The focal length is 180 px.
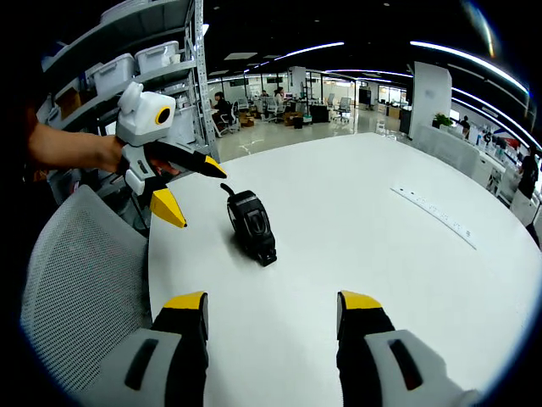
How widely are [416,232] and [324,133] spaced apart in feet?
12.981

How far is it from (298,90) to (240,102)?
1.956 metres

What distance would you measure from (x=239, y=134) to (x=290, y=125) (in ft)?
4.521

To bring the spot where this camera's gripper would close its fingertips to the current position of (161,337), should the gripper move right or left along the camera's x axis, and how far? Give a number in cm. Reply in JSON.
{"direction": "left", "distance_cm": 5.2}

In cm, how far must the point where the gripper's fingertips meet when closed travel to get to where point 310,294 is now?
11.0

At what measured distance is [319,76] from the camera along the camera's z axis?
15.846ft

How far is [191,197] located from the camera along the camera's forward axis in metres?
0.441

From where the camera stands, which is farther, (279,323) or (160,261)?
(160,261)

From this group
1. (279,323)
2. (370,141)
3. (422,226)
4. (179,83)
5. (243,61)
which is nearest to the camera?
(279,323)

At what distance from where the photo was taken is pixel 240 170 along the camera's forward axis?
0.547 metres

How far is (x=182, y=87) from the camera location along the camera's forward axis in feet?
4.852

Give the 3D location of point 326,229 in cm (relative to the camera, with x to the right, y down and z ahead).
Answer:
(9.3, 3.6, 30.9)

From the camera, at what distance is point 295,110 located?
4.493 meters

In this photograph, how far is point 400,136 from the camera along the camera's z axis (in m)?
3.643

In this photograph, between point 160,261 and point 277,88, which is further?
point 277,88

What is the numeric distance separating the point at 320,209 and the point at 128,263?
0.393 metres

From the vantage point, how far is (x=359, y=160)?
55.8 centimetres

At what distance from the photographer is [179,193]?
18.23 inches

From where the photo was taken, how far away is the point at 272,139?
3.494 m

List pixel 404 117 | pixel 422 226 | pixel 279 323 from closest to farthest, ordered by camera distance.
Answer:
pixel 279 323 → pixel 422 226 → pixel 404 117

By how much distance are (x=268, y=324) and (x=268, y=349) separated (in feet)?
0.112

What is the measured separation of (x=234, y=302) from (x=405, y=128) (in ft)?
19.080

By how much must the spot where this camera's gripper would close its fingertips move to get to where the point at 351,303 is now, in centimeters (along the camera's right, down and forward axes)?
(4.1, -0.8, -3.9)

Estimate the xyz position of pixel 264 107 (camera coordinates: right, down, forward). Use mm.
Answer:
(-303, -3150, 4891)

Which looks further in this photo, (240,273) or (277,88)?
(277,88)

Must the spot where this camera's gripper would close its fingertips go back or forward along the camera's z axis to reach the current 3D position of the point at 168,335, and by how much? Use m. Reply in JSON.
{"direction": "back", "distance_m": 0.072}

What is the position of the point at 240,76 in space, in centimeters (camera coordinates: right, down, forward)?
(-117.3, -464.1, 494.0)
